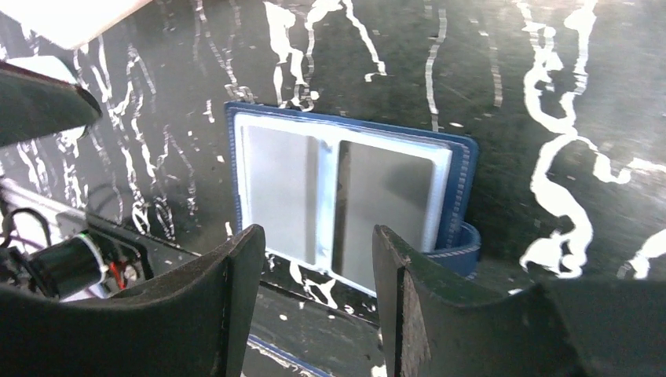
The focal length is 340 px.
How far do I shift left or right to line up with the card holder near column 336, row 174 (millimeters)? 10 millimeters to the right.
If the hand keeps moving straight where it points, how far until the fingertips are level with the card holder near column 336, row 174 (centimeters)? 4.7 centimeters.
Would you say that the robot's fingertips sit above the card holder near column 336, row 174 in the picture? No.
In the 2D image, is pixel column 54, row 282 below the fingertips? Yes.
